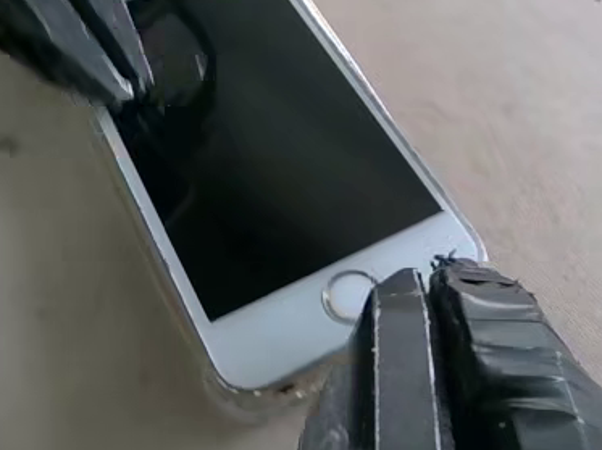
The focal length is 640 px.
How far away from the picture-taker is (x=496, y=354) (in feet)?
0.216

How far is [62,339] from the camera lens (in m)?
0.127

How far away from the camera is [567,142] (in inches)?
5.79

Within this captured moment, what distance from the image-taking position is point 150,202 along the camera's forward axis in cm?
13.3

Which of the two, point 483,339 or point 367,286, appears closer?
point 483,339

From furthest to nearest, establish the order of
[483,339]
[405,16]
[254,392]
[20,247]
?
[405,16] → [20,247] → [254,392] → [483,339]

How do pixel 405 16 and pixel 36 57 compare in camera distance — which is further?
pixel 405 16

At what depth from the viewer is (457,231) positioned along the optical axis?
13.1cm

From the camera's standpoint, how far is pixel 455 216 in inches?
5.23

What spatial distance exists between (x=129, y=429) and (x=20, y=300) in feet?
0.117

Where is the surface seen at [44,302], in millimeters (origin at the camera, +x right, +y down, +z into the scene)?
(-50, 15, 131)

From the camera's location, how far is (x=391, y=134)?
0.143 m

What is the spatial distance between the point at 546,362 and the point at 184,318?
0.076 metres

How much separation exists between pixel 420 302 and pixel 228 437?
0.055 metres

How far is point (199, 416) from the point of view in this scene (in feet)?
0.388

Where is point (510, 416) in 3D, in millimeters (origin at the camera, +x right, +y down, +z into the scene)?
(20, 19, 59)

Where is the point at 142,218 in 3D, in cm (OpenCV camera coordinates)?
(-3.1, -0.1, 13.2)

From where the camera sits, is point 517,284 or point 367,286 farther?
point 367,286

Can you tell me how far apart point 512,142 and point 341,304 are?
0.197 ft

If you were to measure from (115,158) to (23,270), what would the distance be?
0.096 feet

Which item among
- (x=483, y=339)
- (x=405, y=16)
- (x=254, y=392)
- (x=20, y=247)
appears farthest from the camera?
(x=405, y=16)

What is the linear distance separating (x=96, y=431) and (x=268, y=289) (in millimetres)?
40

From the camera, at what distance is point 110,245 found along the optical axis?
0.135 metres
